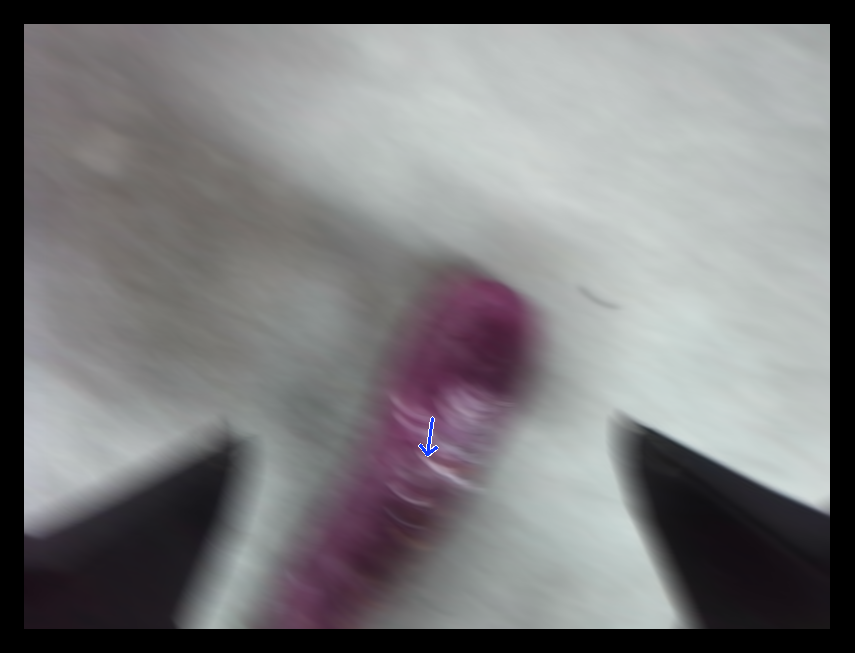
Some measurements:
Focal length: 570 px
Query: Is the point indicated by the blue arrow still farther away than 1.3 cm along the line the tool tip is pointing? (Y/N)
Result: Y
